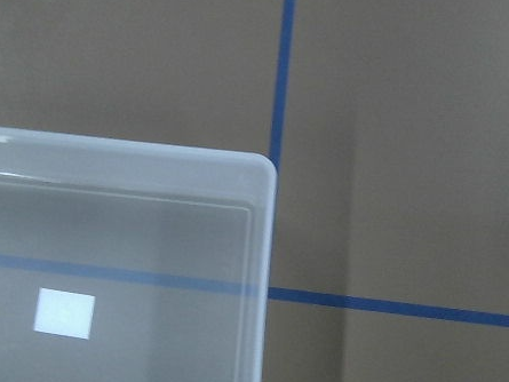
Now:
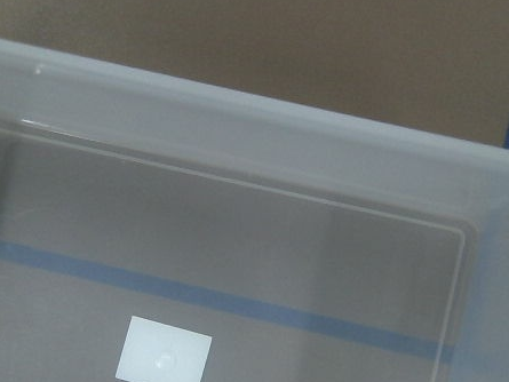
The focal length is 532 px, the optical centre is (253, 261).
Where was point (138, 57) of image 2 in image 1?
[29, 121]
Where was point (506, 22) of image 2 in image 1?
[265, 71]
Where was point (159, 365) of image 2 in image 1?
[61, 318]
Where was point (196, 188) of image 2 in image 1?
[74, 200]
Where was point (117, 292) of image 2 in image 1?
[29, 273]
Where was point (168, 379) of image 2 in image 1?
[68, 326]
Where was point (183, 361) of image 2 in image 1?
[77, 314]
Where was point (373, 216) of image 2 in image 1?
[192, 205]
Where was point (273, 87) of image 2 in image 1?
[118, 130]
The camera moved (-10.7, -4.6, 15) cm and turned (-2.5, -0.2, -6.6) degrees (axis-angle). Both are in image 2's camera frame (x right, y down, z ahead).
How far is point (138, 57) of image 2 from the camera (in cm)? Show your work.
Same point in image 1: (29, 121)
Lens distortion: small
Without the rotation = (29, 121) rotated by (2.5, 0.2, 6.6) degrees = (47, 71)
Disparity in x = 47 - 138 = -91 px
Pixels from centre = 47 - 253 = -206 px
Depth = (focal length · move right - pixels from centre · move ahead) / disparity = (532 · (-10.7) - (-206) · 15) / (-91) = (-5692.4 - (-3090)) / (-91) = -2602.4 / (-91) = 28.6 cm
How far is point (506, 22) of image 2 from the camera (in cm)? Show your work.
Same point in image 1: (265, 71)
Lens distortion: small
Without the rotation = (265, 71) rotated by (2.5, 0.2, 6.6) degrees = (291, 47)
Disparity in x = 291 - 506 = -215 px
Pixels from centre = 291 - 253 = 38 px
Depth = (focal length · move right - pixels from centre · move ahead) / disparity = (532 · (-10.7) - 38 · 15) / (-215) = (-5692.4 - 570) / (-215) = -6262.4 / (-215) = 29.1 cm
